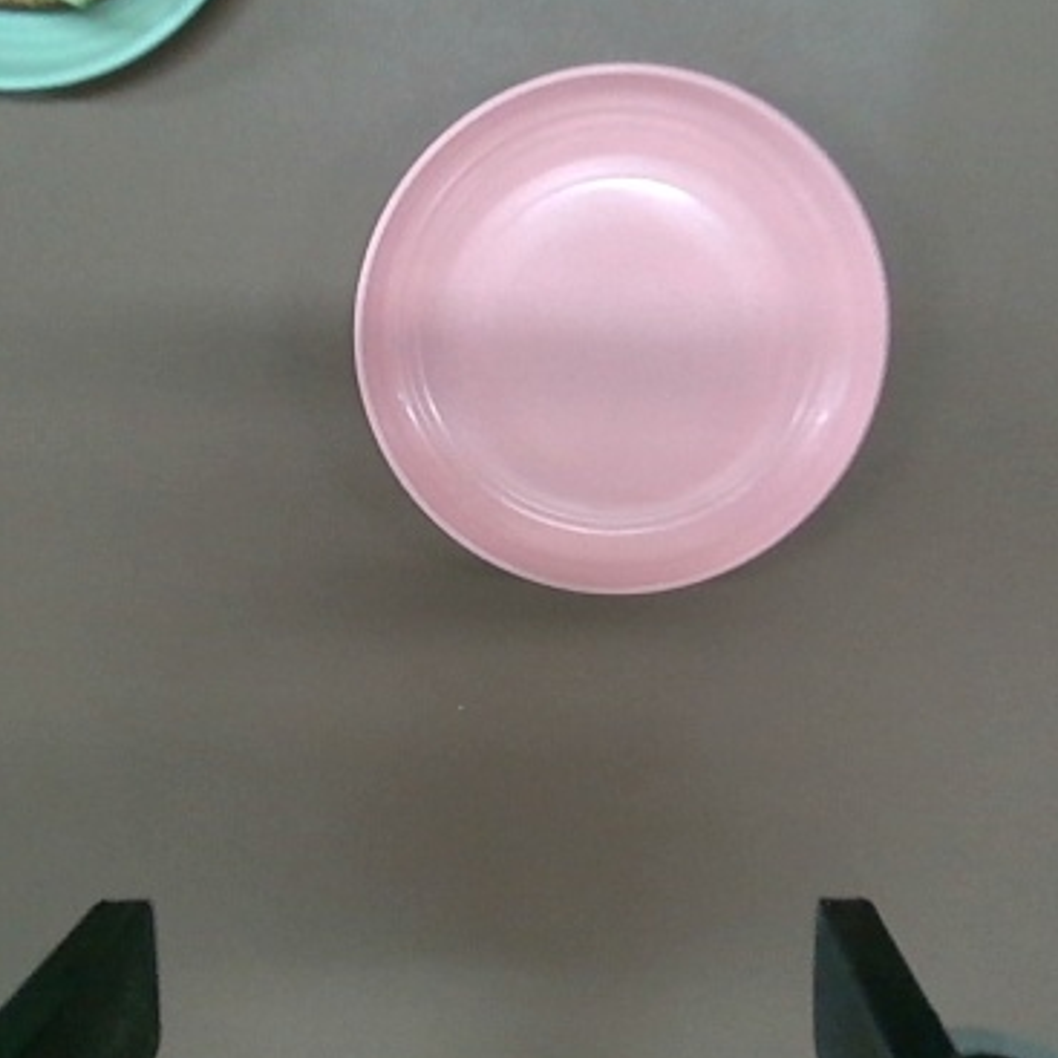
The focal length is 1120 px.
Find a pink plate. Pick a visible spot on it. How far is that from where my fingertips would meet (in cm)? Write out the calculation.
Where the fingertips would meet: at (489, 925), depth ≈ 16.4 cm
Pink plate: at (624, 309), depth ≈ 42.7 cm
Ahead = object depth − fingertip depth = 42.7 − 16.4 = 26.3 cm
Right of the fingertips ≈ 3.5 cm
Down from the fingertips ≈ -13.6 cm
Distance = √(ahead² + right² + down²) = √(26.3² + 3.5² + (-13.6)²) = 29.8 cm
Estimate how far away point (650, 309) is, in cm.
42.7
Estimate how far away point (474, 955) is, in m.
0.52
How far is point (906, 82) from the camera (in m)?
0.41
